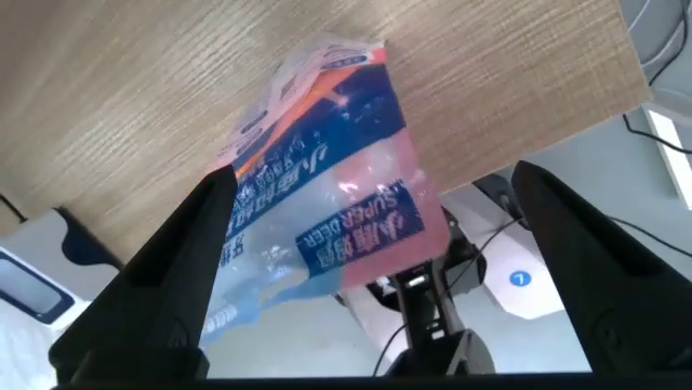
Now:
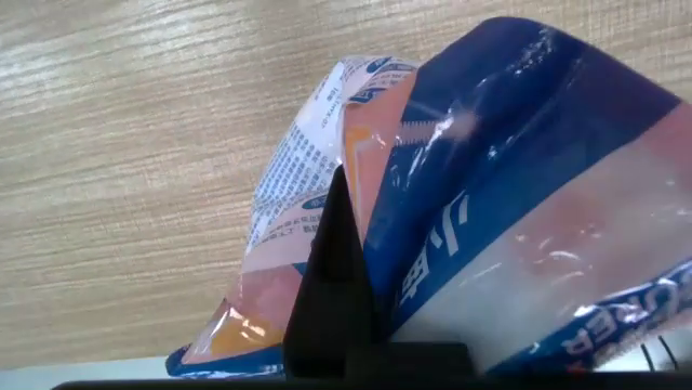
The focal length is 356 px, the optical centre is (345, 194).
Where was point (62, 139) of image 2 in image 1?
[150, 153]
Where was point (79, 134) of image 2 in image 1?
[158, 147]
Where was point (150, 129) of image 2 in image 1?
[192, 129]
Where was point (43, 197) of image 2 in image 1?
[153, 194]
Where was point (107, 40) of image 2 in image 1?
[152, 84]
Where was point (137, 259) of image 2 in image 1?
hidden
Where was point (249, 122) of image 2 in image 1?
[242, 103]
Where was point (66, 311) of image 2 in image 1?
hidden
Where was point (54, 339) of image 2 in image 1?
hidden
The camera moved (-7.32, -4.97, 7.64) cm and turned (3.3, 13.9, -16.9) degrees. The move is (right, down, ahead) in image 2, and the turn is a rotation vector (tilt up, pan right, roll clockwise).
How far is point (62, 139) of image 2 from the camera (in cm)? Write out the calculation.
In image 1: (150, 153)
Lens distortion: small
With the camera's turn undone = (150, 153) rotated by (-3.3, -13.9, 16.9) degrees = (45, 90)
Parallax in y = 90 - 139 = -49 px
Pixels from centre = 90 - 194 = -104 px
Depth = (focal length × move down - pixels from centre × move ahead) / parallax = (356 × (-4.97) - (-104) × 7.64) / (-49) = (-1769.32 - (-794.56)) / (-49) = -974.76 / (-49) = 19.9 cm
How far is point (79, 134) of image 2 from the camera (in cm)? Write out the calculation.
In image 1: (158, 147)
Lens distortion: small
With the camera's turn undone = (158, 147) rotated by (-3.3, -13.9, 16.9) degrees = (58, 87)
Parallax in y = 87 - 134 = -47 px
Pixels from centre = 87 - 194 = -107 px
Depth = (focal length × move down - pixels from centre × move ahead) / parallax = (356 × (-4.97) - (-107) × 7.64) / (-47) = (-1769.32 - (-817.48)) / (-47) = -951.84 / (-47) = 20.3 cm
